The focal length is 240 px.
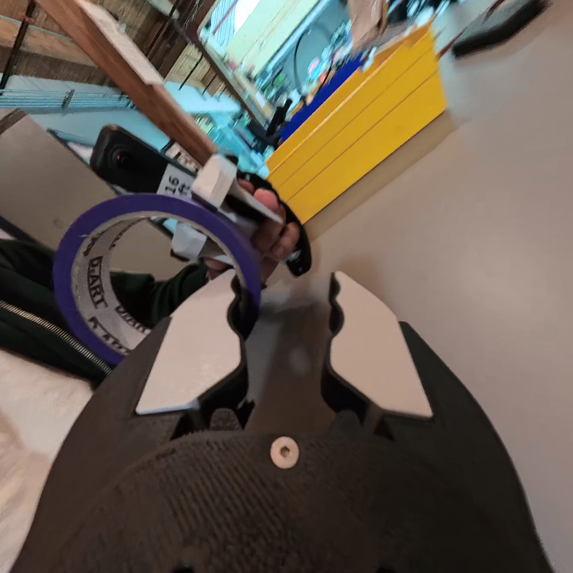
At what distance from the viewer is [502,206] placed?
18.0 centimetres

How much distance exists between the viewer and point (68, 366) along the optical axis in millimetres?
265

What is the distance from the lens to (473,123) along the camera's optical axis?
0.275 metres

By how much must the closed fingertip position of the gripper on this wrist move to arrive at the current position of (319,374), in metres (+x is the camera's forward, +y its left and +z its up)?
(0.050, -0.027, -0.079)

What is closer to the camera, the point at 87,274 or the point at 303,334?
the point at 87,274

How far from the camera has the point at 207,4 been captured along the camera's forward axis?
4.197 m

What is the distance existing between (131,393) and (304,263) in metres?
0.185

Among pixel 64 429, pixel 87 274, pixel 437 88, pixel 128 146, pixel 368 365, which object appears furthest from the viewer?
pixel 437 88

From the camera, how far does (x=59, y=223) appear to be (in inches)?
141.02

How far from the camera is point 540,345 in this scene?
4.60 inches

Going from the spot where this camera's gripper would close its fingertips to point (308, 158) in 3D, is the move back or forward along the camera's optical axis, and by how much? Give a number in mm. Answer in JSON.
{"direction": "forward", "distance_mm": 213}

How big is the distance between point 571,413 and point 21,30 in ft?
14.338

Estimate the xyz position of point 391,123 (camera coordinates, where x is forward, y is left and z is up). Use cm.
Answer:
(34.0, -14.9, 23.1)

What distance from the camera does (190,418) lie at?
0.206 ft

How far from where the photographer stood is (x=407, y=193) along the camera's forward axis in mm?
274

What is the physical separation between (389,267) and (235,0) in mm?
6964

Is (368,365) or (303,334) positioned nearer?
(368,365)

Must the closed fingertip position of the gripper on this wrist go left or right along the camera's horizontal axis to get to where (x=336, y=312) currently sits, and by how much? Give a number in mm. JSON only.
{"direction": "right", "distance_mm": 21}

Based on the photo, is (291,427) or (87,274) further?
(291,427)

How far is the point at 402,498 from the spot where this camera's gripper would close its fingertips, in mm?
113

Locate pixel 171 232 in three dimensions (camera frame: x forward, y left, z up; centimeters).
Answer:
(83.9, 40.1, 18.9)

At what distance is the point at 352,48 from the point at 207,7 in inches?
209.74

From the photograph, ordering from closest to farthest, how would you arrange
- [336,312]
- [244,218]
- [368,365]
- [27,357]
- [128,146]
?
1. [368,365]
2. [336,312]
3. [244,218]
4. [128,146]
5. [27,357]

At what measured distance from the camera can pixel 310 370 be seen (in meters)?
0.205

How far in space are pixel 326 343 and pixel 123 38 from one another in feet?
7.088

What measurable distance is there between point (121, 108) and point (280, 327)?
6.220 m

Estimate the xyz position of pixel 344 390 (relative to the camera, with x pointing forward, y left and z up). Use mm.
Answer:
(69, -17, -30)
